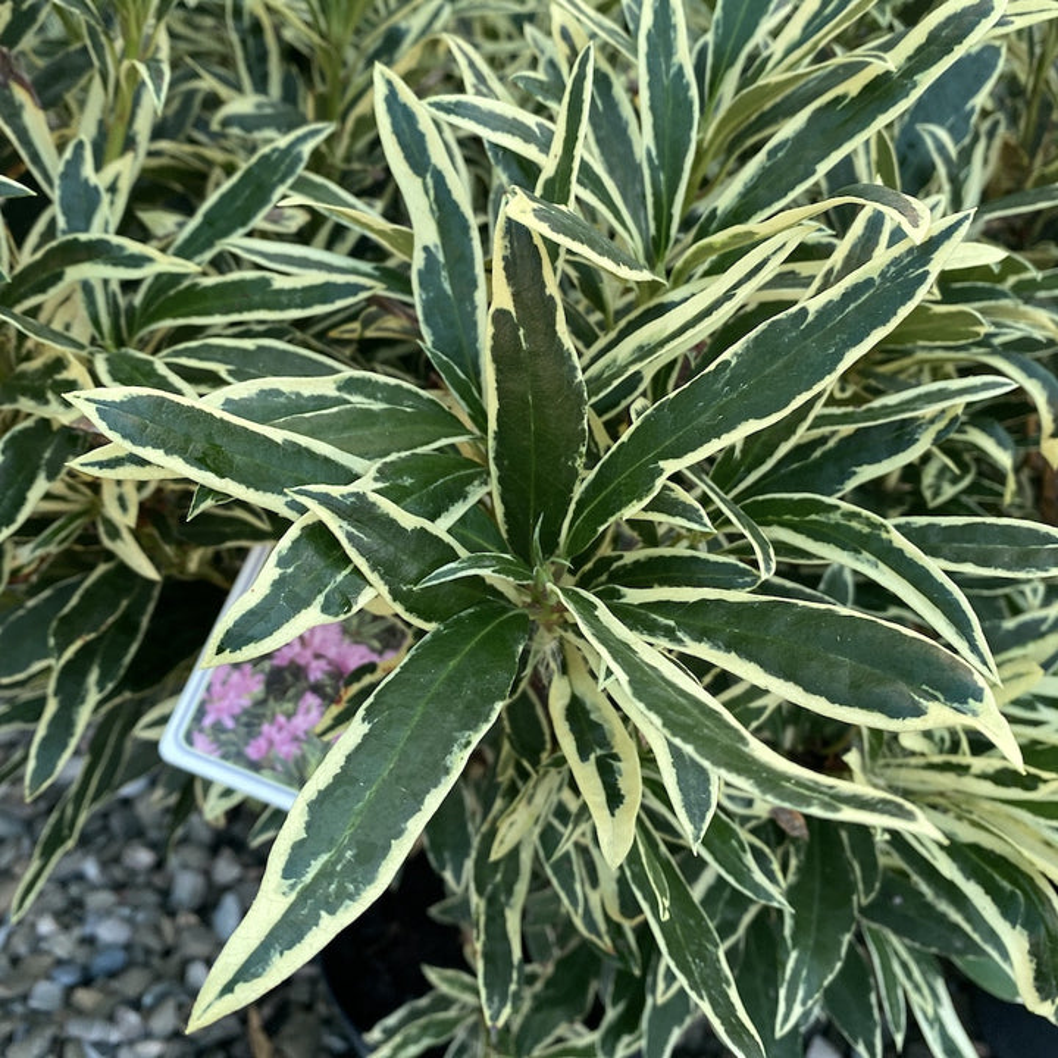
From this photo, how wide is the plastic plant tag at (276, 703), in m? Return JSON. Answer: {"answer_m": 0.074}
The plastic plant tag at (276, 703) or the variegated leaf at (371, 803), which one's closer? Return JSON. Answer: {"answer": "variegated leaf"}
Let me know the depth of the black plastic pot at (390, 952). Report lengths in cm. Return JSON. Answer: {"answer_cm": 60.4}
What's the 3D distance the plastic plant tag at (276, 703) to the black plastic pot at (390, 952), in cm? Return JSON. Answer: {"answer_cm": 17.9}
